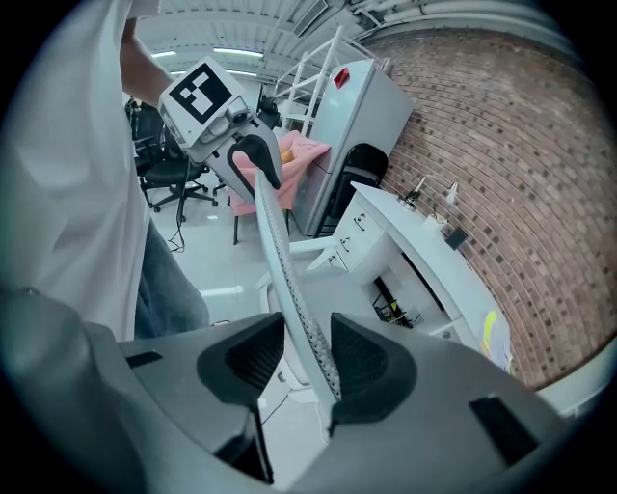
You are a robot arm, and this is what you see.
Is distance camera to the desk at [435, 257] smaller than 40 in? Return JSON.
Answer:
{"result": true}
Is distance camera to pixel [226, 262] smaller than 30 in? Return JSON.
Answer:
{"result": false}
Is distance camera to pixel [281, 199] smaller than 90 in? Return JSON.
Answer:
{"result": true}
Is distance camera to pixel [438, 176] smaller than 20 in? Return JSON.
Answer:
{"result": false}
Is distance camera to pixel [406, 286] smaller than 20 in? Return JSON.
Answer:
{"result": false}
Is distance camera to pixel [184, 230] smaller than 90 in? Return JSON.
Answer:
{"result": true}
